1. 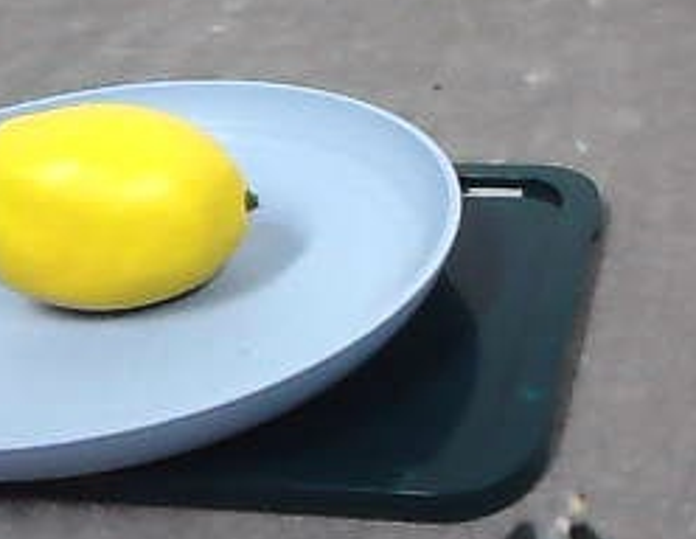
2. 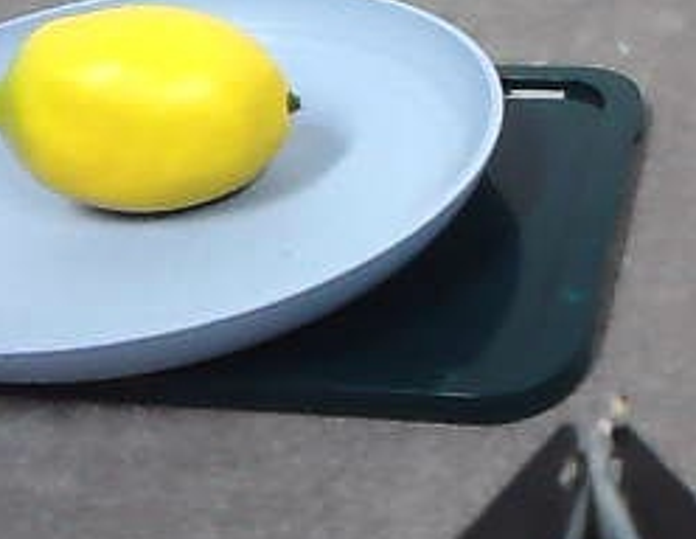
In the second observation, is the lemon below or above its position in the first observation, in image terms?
above
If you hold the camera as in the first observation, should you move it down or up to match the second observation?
down
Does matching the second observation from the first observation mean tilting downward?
yes
